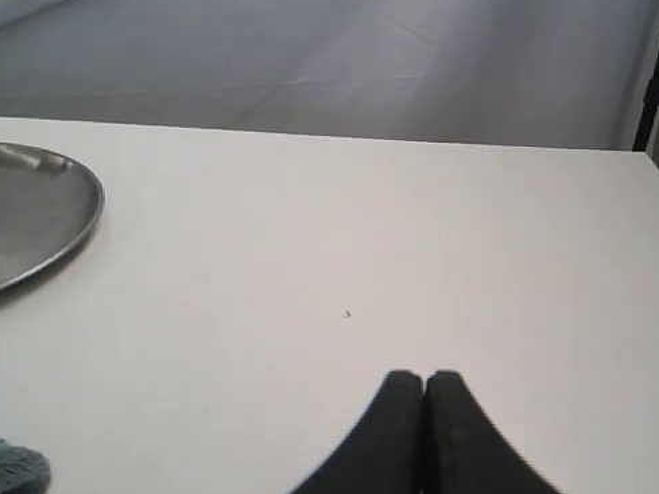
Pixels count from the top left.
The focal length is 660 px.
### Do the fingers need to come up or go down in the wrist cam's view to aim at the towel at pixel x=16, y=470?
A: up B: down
B

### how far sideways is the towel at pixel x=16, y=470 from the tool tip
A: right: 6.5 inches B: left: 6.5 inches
B

